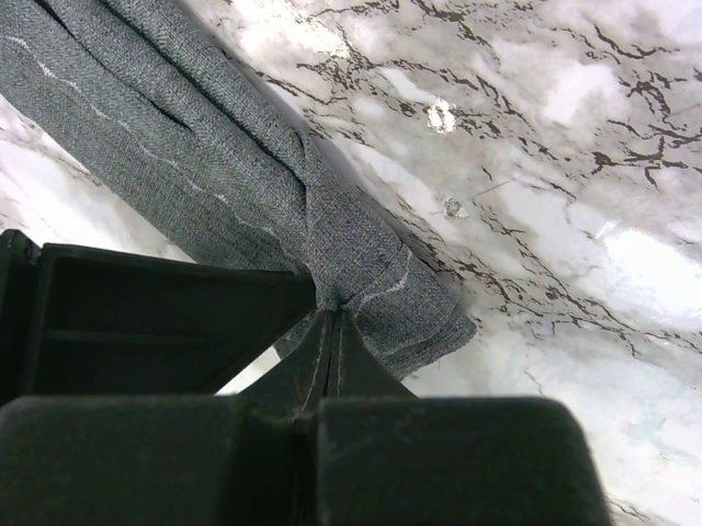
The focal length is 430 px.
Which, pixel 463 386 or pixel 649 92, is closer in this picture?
pixel 649 92

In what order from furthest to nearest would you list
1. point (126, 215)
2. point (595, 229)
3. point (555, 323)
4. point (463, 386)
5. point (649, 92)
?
point (126, 215), point (463, 386), point (555, 323), point (595, 229), point (649, 92)

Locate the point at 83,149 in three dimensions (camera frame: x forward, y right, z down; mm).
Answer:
(182, -115, -49)

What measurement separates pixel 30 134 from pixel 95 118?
0.305 ft

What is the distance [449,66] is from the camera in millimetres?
116

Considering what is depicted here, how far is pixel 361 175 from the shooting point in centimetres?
14.6

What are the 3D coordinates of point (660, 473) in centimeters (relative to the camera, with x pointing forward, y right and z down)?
(15.0, 10.8, 7.4)

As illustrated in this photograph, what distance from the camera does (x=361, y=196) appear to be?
150 millimetres

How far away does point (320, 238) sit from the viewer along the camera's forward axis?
146 millimetres

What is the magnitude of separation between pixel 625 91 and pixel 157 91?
14.3 centimetres

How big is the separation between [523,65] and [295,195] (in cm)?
7.9

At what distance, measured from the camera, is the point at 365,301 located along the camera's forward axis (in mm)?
150

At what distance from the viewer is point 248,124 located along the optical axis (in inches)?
5.73

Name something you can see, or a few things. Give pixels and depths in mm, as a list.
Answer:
- napkin (187, 143): 157 mm

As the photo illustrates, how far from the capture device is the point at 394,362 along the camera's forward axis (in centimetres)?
16.1

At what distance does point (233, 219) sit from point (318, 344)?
0.077 meters

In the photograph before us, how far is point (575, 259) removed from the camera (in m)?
0.126

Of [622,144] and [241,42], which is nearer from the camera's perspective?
[622,144]
